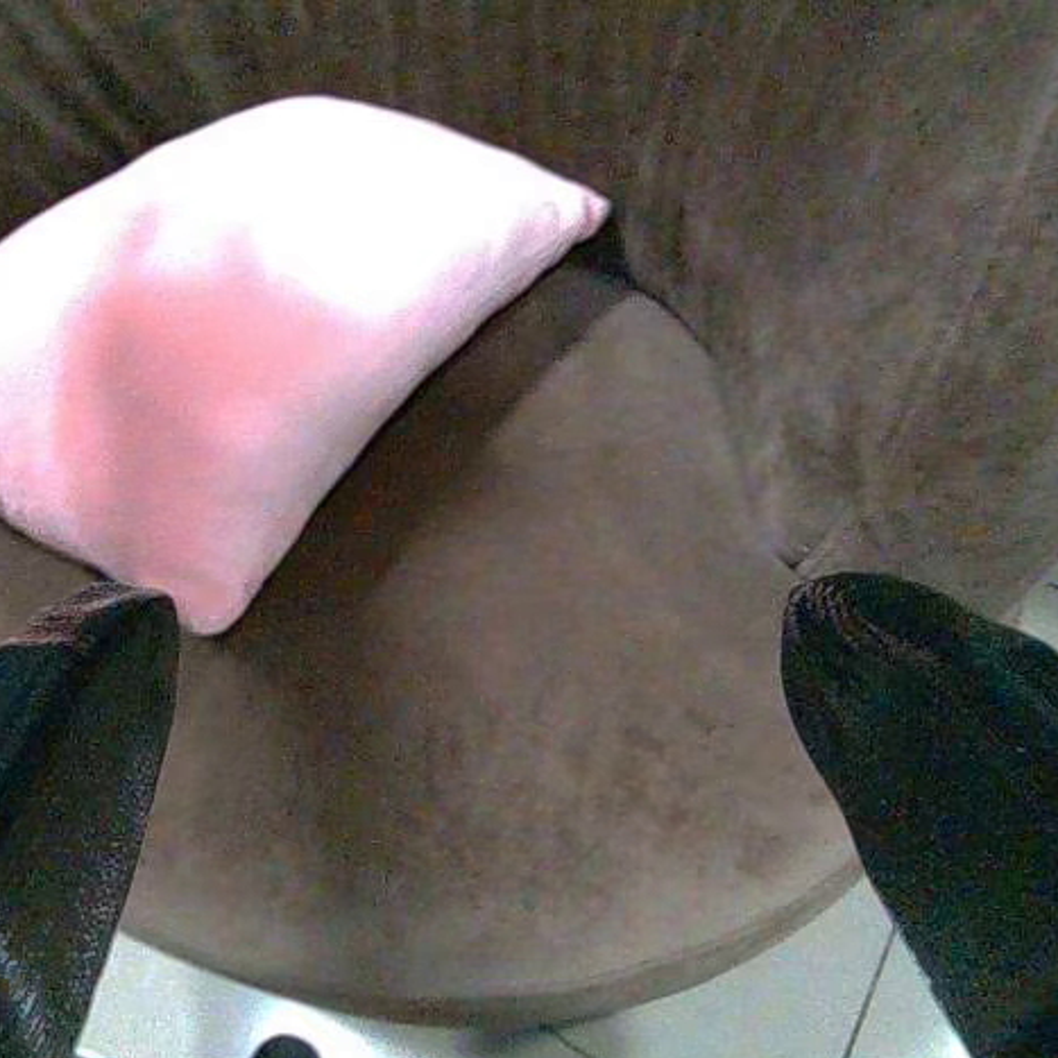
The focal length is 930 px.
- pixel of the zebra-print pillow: Not visible.
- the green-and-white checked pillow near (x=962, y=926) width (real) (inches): Not visible.
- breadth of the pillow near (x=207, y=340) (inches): 8.5
